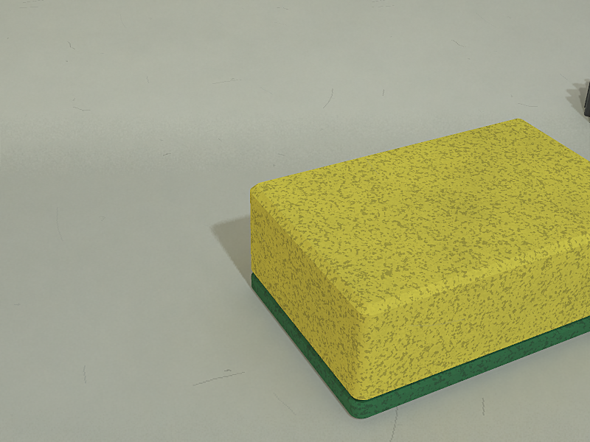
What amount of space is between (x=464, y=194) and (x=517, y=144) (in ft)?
0.128

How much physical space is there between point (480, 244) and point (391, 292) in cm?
3.4

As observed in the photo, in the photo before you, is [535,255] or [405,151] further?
[405,151]

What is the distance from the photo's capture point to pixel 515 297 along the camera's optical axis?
0.240 m

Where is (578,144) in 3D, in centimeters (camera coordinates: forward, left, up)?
(37.1, -12.0, 3.3)

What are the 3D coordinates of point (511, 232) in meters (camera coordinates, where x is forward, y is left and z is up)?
(0.244, -0.060, -0.003)

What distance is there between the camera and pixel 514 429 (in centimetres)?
23.5

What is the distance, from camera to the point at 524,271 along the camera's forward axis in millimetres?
236

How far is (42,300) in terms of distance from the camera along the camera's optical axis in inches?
10.90

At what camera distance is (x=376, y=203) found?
0.837ft

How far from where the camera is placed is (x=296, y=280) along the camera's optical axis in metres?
0.247

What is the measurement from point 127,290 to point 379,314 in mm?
99

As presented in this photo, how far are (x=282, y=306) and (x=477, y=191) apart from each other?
6.8cm

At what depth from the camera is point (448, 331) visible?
0.765 feet

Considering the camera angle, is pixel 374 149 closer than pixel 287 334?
No

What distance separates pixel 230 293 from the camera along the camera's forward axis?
282 mm

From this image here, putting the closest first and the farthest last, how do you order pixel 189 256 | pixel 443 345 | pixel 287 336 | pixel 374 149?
pixel 443 345 → pixel 287 336 → pixel 189 256 → pixel 374 149

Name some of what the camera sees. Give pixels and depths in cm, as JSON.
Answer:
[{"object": "sponge", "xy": [426, 261], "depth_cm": 23.2}]
